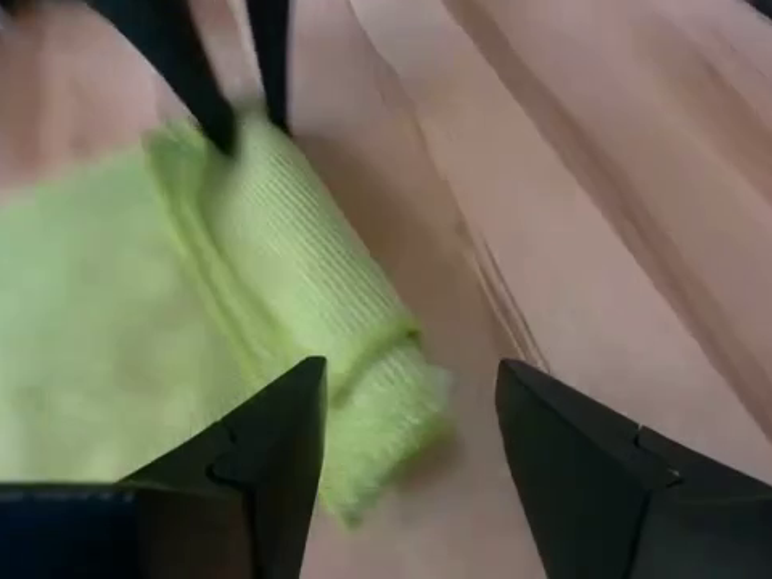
If the gripper were to line up with the short roll at pixel (322,275), would it shift left or right?
Answer:
left
In the approach direction, what's the distance between the fingertips and the short roll at pixel (322,275) (centimetres)? Just the number.
Answer:
3.8
